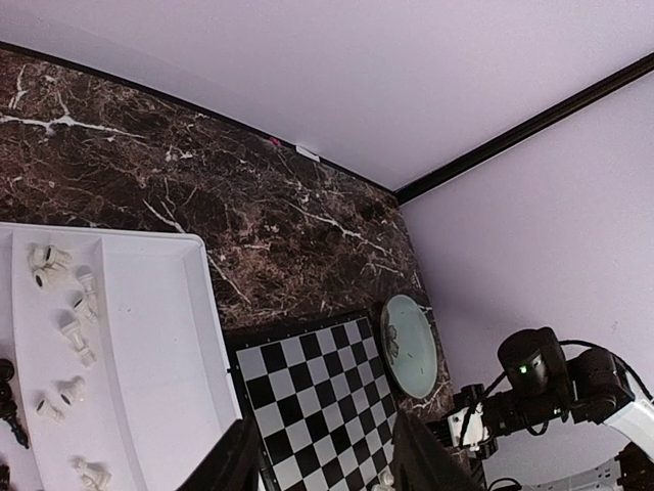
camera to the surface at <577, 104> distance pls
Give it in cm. approx. 63.2 centimetres
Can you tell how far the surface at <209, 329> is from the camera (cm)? approx. 31.7 centimetres
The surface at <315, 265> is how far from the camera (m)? approx. 0.527 metres
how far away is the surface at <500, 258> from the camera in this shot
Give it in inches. approx. 30.0 inches
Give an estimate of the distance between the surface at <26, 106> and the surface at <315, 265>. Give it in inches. approx. 17.4 inches
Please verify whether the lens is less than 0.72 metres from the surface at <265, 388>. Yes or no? yes
